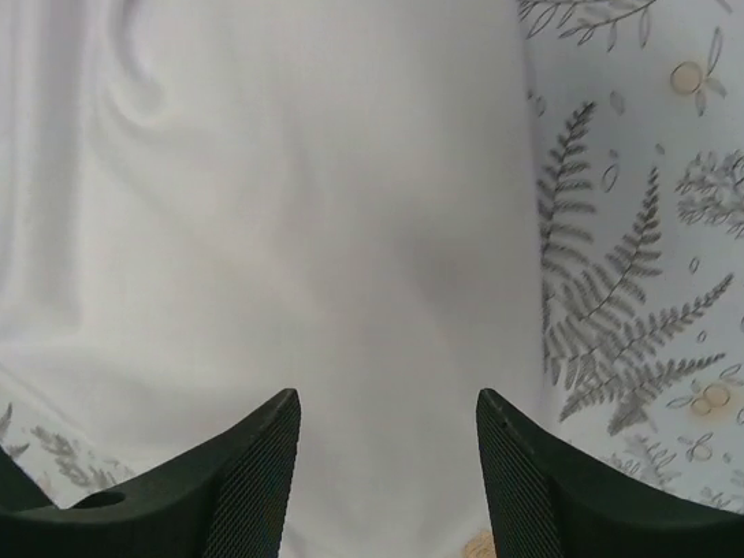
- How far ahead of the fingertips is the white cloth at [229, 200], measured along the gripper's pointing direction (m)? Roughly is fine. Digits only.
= 0.10
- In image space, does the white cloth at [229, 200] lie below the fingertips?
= no
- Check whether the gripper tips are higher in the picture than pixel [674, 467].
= yes
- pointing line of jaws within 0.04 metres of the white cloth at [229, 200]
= no
